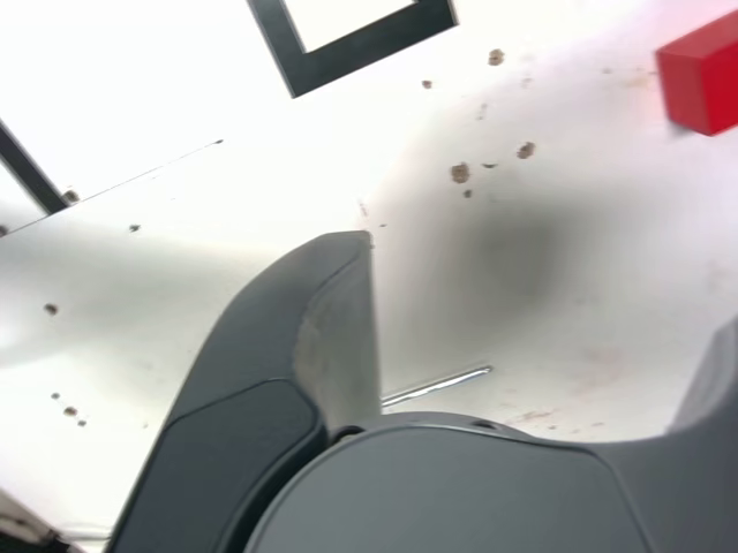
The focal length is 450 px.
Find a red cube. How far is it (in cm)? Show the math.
Location: (702, 75)
Edges: (696, 29), (696, 131)
Apparent span = 131 - 29 = 102 px
Physical span ≈ 5.0 cm
Depth = focal length × physical span / apparent span = 450 × 5.0 / 102 = 22.1 cm
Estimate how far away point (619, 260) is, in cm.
29.9
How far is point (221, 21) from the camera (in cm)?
23.6
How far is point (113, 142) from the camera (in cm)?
27.3
